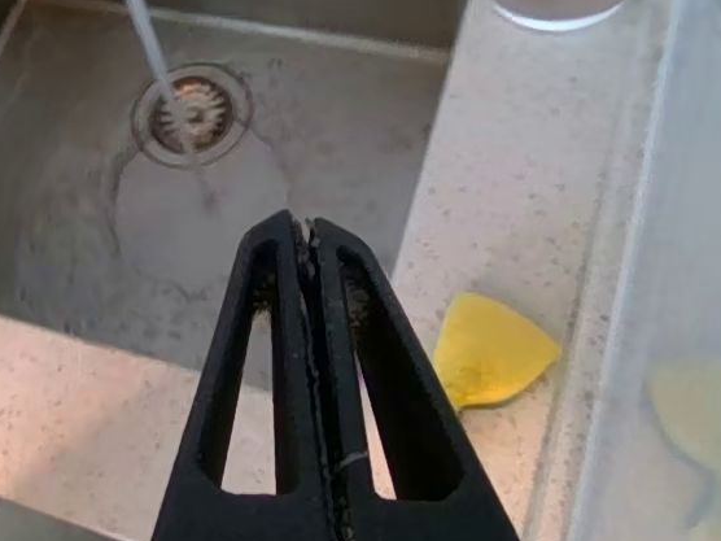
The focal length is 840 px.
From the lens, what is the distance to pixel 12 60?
0.818 meters

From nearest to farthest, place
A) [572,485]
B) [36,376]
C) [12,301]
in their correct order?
[572,485] → [36,376] → [12,301]

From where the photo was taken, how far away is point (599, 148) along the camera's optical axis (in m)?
0.515

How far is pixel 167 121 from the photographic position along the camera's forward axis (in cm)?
78.2

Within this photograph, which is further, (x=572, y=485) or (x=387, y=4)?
(x=387, y=4)

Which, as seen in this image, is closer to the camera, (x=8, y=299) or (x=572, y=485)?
(x=572, y=485)

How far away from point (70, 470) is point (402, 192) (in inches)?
15.26

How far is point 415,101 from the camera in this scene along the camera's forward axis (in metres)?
0.768

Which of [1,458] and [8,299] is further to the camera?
[8,299]

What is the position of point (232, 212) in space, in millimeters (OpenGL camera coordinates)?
(-119, 52, -746)

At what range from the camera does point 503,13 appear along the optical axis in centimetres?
54.5

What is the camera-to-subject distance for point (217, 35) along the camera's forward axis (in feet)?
2.654

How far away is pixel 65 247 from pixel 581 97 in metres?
0.466

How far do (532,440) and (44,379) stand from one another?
280 millimetres

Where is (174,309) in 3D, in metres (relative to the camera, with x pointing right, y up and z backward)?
(-0.167, -0.034, -0.718)

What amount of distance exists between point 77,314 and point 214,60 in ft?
0.918

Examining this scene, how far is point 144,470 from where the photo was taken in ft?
1.510

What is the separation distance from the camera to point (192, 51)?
0.806 metres

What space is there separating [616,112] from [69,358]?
0.355 metres

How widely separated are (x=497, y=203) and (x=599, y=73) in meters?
0.103

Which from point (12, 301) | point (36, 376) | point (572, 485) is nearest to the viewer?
point (572, 485)

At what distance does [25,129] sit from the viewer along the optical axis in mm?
789

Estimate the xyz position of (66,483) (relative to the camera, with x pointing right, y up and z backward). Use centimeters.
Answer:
(-17.0, -12.2, -45.7)
